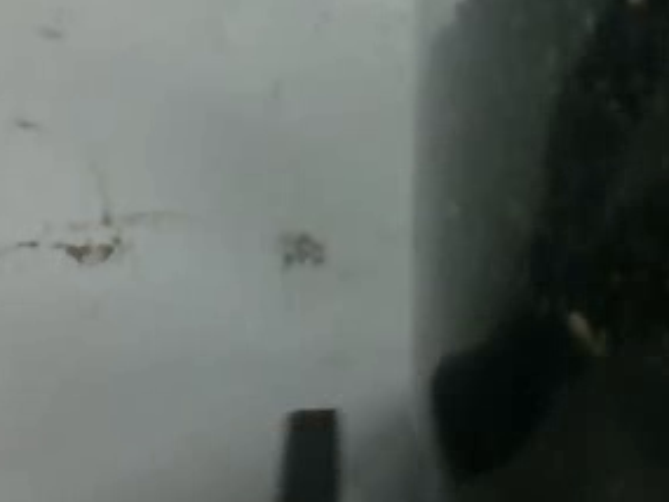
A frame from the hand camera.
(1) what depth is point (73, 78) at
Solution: The depth is 263 mm.
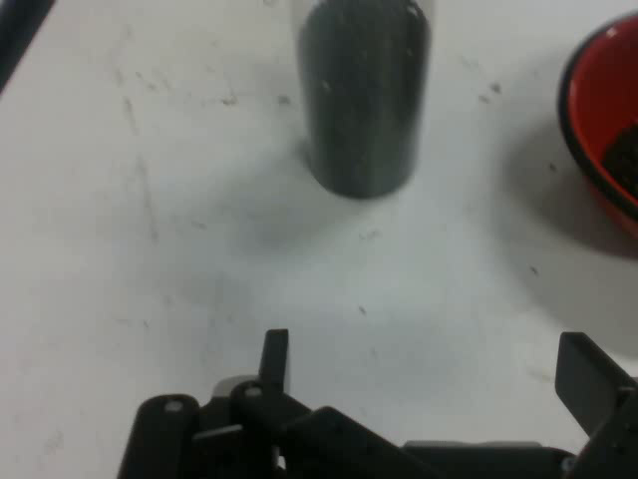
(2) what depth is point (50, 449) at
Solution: The depth is 286 mm.
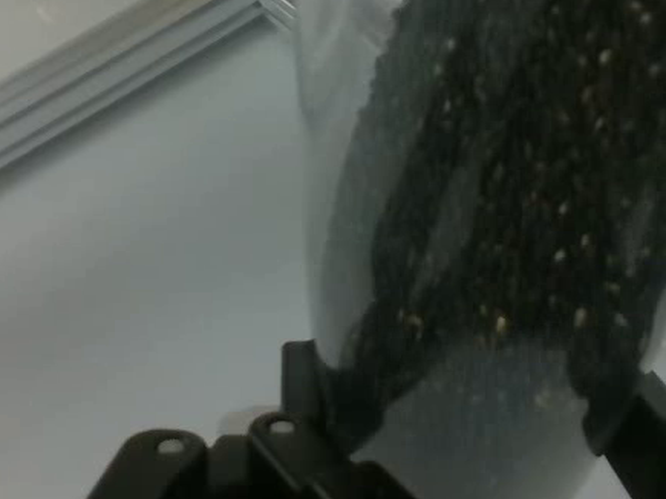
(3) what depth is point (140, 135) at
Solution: The depth is 903 mm.
